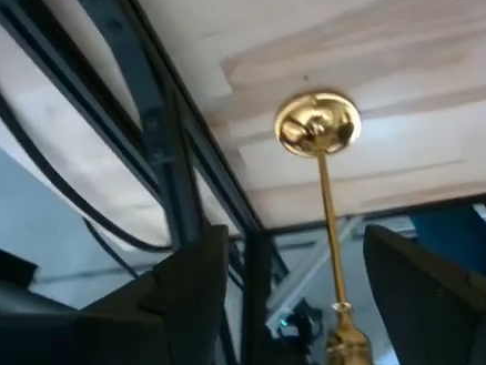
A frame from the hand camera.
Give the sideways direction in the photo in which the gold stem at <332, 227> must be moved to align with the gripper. left
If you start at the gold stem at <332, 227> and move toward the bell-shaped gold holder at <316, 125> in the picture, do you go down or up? up
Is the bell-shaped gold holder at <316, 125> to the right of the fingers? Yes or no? yes
